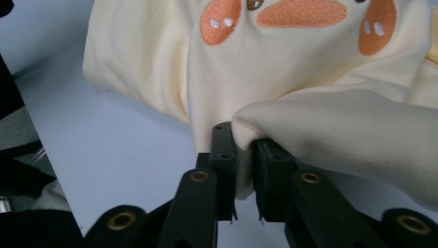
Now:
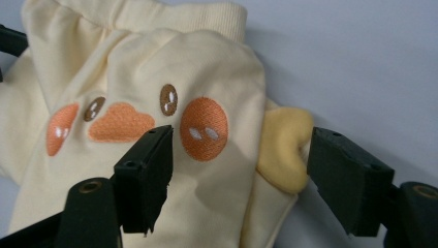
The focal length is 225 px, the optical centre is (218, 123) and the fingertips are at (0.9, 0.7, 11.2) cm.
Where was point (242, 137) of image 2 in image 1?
[406, 32]
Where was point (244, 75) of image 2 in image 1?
out of view
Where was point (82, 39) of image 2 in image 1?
out of view
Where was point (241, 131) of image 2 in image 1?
[406, 26]
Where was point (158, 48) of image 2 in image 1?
out of view
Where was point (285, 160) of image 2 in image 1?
out of view
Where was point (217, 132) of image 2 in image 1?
[384, 28]
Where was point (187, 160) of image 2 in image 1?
[355, 53]
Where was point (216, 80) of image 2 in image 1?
out of view
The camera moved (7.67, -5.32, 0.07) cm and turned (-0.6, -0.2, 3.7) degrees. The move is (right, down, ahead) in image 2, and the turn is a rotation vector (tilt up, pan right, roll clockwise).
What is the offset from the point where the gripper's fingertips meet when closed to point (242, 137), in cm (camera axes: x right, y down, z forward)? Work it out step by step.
In image 1: (406, 32)
Lens distortion: small
With the camera's turn undone = (406, 32) rotated by (0.6, 0.2, -3.7) degrees = (402, 17)
Parallax in x = 402 - 242 = 160 px
Pixels from centre = 402 - 218 = 184 px
Depth = (focal length * move right - pixels from centre * move ahead) / parallax = (225 * 7.67 - 184 * 0.07) / 160 = (1725.75 - 12.88) / 160 = 1712.87 / 160 = 10.7 cm
Right of the camera = (x - centre x) * depth / focal length = (242 - 218) * 10.7 / 225 = 1.1 cm
Down from the camera = (y - centre y) * depth / focal length = (137 - 123) * 10.7 / 225 = 0.7 cm
Offset = (right, down, depth) - fingertips = (1.1, 0.7, 10.7) - (0.9, 0.7, 11.2) = (0.2, 0.0, -0.5) cm
Between the fingers? yes
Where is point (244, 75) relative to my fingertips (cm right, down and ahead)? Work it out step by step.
In image 1: out of view, so can't triangulate
Estimated depth ~ 11.8 cm
Right of the camera = (x - centre x) * depth / focal length = (244 - 218) * 11.8 / 225 = 1.4 cm
Down from the camera = (y - centre y) * depth / focal length = (75 - 123) * 11.8 / 225 = -2.5 cm
Offset = (right, down, depth) - fingertips = (1.4, -2.5, 11.8) - (0.9, 0.7, 11.2) = (0.5, -3.2, 0.6) cm
Between the fingers? no
